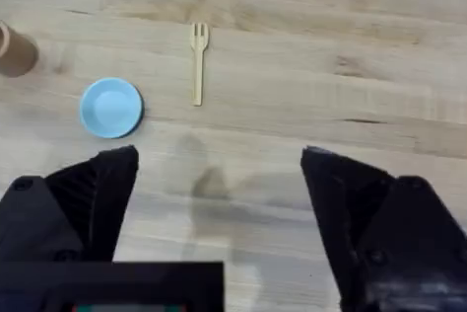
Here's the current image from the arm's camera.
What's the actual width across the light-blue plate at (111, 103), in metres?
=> 0.080 metres
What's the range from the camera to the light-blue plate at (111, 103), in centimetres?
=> 46.4 centimetres
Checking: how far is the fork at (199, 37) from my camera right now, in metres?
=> 0.477 metres
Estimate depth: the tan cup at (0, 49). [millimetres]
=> 420 millimetres
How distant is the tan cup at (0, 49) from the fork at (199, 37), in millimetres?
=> 238 millimetres
